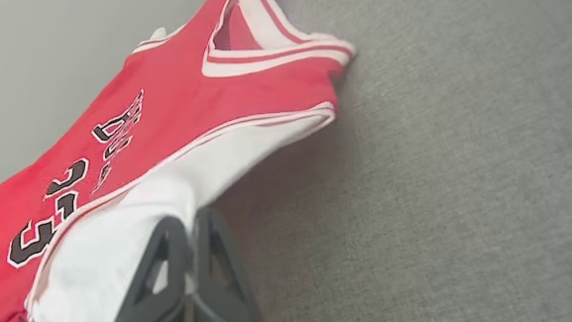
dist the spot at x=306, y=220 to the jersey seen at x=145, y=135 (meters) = 0.131
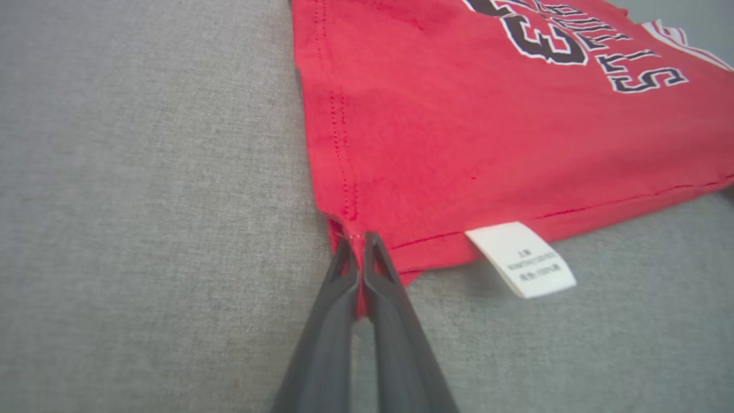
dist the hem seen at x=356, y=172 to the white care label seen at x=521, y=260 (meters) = 0.072
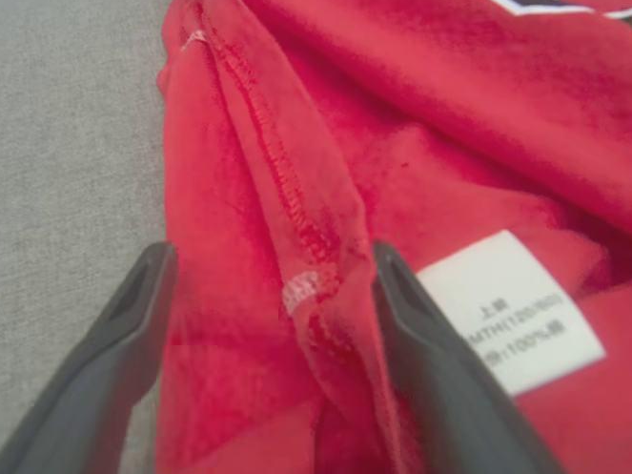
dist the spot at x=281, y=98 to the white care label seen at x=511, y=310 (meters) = 0.082
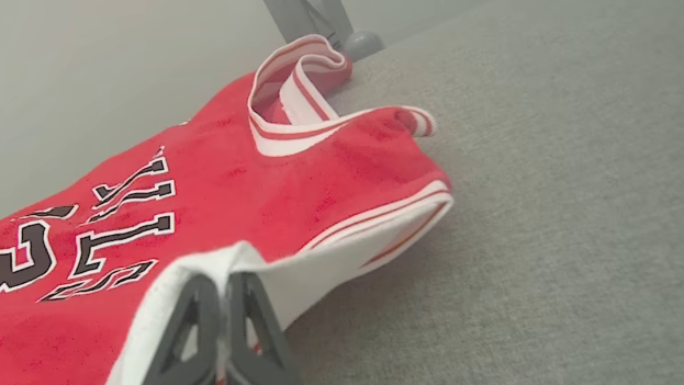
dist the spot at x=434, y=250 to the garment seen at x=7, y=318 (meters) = 0.208
